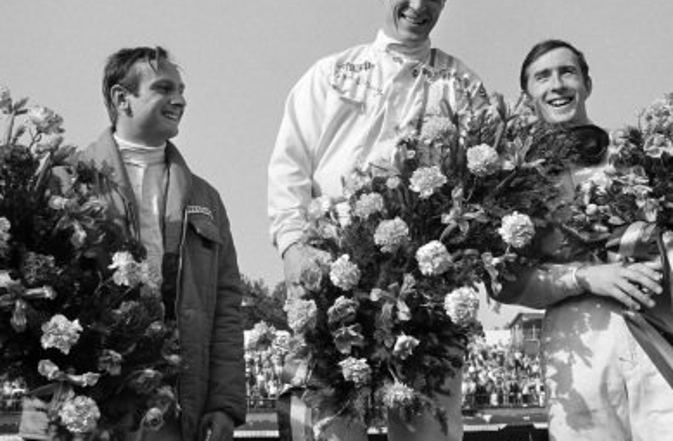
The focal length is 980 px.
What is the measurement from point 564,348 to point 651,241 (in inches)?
23.0

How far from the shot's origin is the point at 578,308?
4.21 m

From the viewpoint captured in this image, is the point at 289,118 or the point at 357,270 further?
the point at 289,118

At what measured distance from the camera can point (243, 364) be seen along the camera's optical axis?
4465mm

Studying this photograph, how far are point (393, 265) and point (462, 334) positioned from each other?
39 cm

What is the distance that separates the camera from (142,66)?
181 inches

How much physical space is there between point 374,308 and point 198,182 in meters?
1.26

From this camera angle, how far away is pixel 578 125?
462 centimetres

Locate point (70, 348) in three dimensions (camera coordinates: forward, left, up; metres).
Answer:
(3.71, 1.00, -0.48)

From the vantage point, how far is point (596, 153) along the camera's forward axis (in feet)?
15.0

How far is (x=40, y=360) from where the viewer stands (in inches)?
148

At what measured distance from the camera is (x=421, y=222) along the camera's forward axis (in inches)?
155

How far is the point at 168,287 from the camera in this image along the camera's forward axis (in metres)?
4.31

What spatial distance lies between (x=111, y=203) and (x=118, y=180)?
0.13 metres

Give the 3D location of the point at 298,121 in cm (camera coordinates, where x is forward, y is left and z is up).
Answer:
(453, 18, 46)

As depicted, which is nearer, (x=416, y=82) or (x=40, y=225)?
(x=40, y=225)

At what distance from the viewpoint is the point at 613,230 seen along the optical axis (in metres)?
4.26

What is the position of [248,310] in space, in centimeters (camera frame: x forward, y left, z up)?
(462, 41, -42)

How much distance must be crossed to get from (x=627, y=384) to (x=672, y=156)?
99 centimetres

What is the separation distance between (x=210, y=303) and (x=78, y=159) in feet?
2.85
